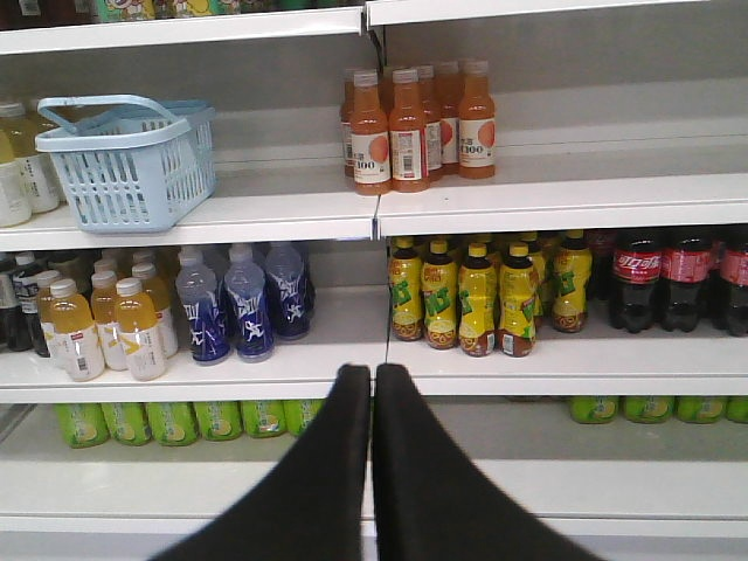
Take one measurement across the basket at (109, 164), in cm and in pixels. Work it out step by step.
Real span ≈ 25.3 cm
Opposite edges: (54, 164), (212, 164)
Apparent span = 212 − 54 = 158 px
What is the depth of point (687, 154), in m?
1.06
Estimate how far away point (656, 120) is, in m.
1.11
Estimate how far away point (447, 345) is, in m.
1.06
